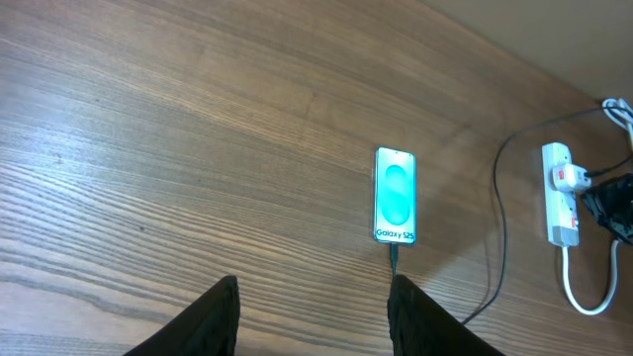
<question>Sliding the socket straight sideways out of the frame, which way is the longer trip, left or right?</question>
<answer>Left</answer>
<question>After rotating the image a quarter turn to the right, would the socket sit below or above the phone?</question>
<answer>Below</answer>
<question>Moving your eyes upward from the bottom of the picture, which do you hit first: the phone or the socket?</question>
<answer>The socket</answer>
